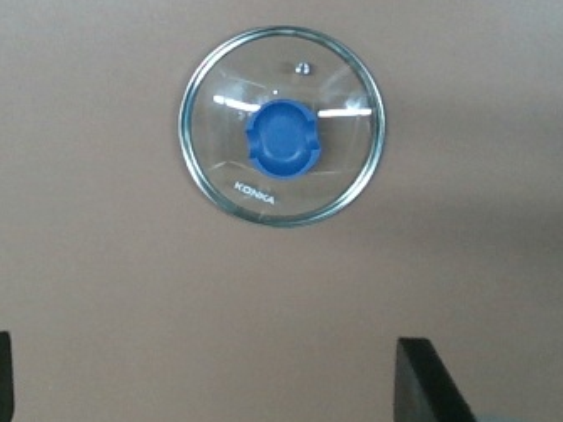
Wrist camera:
Along the approach direction, how far must the gripper still advance to reach the blue knob, in centimetres? Just the number.
34

left/right distance from the fingertips to the blue knob
Give it in centimetres.
4 to the right

To center the gripper's aim on the blue knob, which vertical direction in the camera picture?
up

